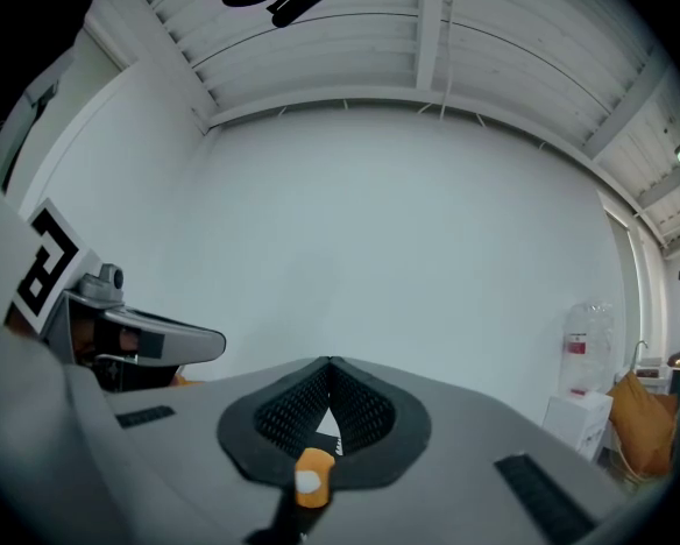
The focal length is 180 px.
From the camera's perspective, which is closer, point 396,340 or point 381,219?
point 396,340

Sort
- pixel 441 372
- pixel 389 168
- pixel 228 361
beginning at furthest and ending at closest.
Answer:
1. pixel 389 168
2. pixel 228 361
3. pixel 441 372

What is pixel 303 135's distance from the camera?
1060 mm

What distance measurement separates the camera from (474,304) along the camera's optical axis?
2.163 ft

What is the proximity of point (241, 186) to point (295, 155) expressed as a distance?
408 millimetres

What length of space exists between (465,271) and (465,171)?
62.1 cm

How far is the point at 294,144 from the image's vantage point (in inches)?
41.04

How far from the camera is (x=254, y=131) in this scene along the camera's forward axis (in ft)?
3.886

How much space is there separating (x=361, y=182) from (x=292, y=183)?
39.6 centimetres

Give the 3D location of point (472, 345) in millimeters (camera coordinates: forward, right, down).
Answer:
(617, 570, 306)

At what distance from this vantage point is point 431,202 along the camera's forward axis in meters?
0.805

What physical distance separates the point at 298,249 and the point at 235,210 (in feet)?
1.763

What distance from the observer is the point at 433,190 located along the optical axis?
2.689 feet

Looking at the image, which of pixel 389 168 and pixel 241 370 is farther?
pixel 389 168

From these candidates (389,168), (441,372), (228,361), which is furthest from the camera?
(389,168)

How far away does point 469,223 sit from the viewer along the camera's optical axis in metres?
0.752

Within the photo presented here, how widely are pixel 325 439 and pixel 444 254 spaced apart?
3.196 feet

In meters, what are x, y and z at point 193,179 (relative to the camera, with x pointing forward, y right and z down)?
(1.134, -1.241, -0.810)

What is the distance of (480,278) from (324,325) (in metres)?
0.738

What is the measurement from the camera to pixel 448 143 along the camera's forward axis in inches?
35.09

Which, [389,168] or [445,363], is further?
[389,168]

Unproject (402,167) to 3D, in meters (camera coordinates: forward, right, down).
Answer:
(0.880, 0.351, -0.593)

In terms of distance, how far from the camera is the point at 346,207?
85.5 centimetres
